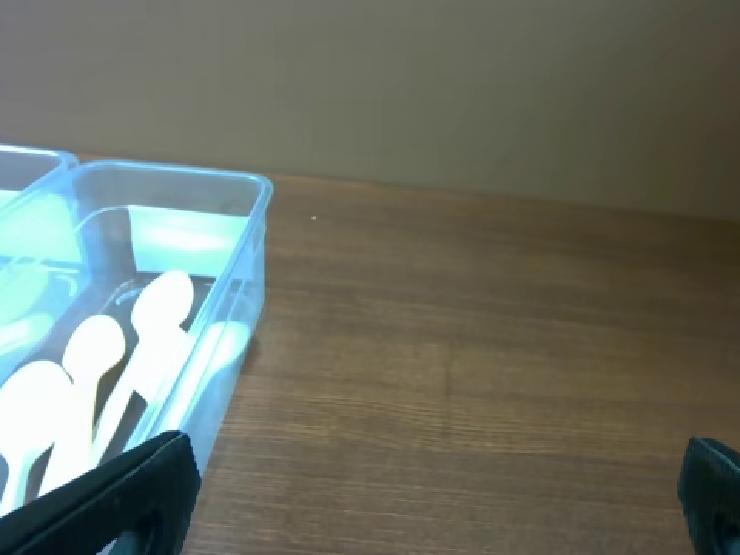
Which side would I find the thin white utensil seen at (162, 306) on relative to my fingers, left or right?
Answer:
Left
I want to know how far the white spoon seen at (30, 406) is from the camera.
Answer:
27.8cm
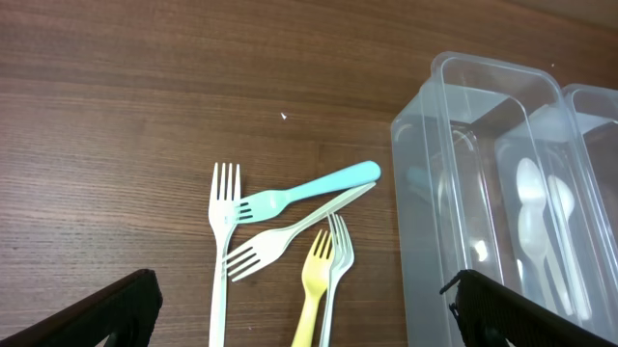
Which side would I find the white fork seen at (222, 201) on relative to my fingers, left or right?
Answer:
Left
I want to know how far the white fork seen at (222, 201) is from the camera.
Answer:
27.6cm
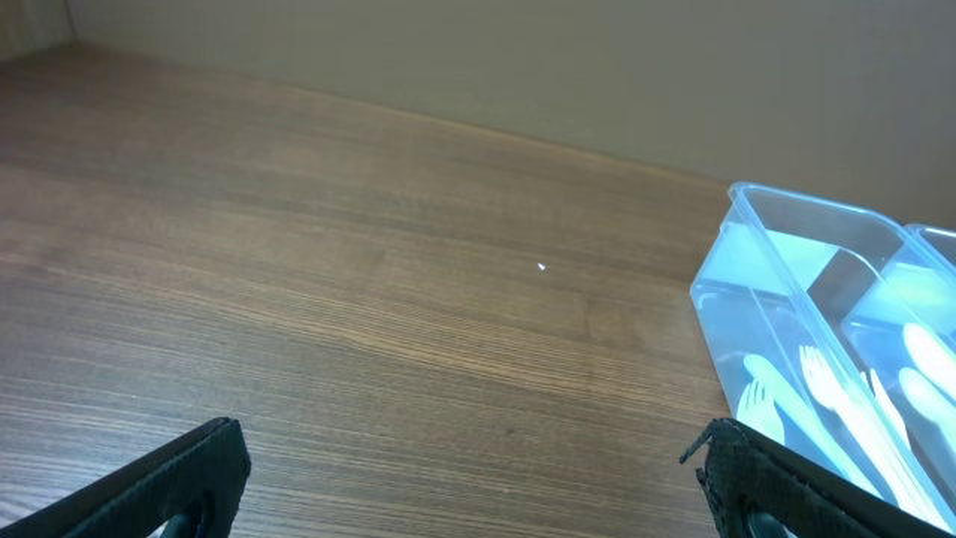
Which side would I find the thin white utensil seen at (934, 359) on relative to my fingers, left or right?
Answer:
Right
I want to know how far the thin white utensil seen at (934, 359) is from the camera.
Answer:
31.7cm
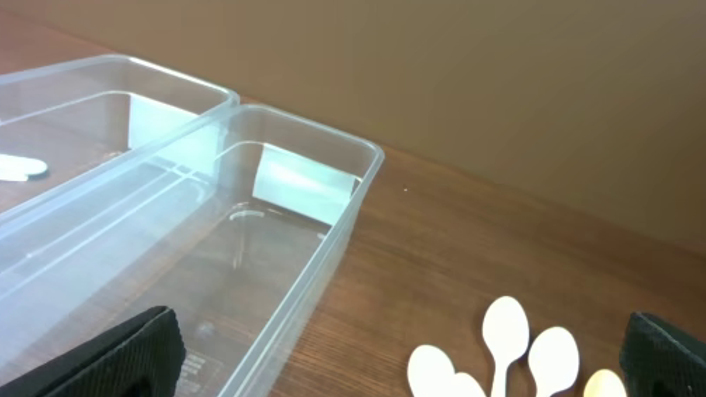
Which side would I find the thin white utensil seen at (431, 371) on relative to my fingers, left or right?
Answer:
Right
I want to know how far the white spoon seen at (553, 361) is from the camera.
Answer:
34.9cm
